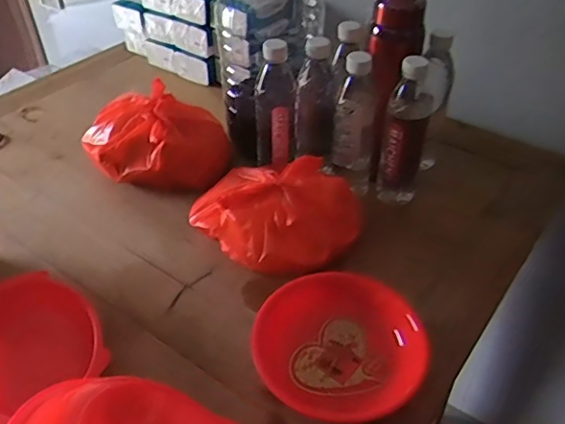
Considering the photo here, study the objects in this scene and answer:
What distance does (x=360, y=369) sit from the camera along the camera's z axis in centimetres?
61.9

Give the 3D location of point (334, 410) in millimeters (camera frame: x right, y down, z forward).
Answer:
(53, 203, 563)

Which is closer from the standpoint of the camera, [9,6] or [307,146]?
[307,146]

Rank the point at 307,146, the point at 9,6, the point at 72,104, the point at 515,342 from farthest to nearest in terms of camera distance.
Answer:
the point at 9,6 > the point at 515,342 > the point at 72,104 > the point at 307,146

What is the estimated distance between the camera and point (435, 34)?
0.775 m

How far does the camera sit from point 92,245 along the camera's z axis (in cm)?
77.4

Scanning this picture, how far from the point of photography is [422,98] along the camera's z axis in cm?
79.3

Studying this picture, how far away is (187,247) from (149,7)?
56.4 cm

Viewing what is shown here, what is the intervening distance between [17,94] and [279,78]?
2.046 feet

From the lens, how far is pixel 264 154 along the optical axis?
88.8cm

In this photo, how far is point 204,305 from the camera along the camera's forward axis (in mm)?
696

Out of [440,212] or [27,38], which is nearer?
[440,212]

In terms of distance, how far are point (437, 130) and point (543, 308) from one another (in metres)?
0.561

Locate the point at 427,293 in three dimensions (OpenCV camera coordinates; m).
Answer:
(0.197, 0.110, 0.748)

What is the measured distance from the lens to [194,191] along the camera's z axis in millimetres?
836

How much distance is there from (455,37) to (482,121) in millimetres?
248

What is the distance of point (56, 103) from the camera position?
1.033 meters

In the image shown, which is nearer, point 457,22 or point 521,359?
point 457,22

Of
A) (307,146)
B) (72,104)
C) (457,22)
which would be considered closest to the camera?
(457,22)

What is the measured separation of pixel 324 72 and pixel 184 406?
49.6 centimetres

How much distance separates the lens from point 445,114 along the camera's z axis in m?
0.986

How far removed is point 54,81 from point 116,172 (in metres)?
0.440

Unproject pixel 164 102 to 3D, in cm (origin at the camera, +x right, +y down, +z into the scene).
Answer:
(-18.0, -16.7, 83.8)
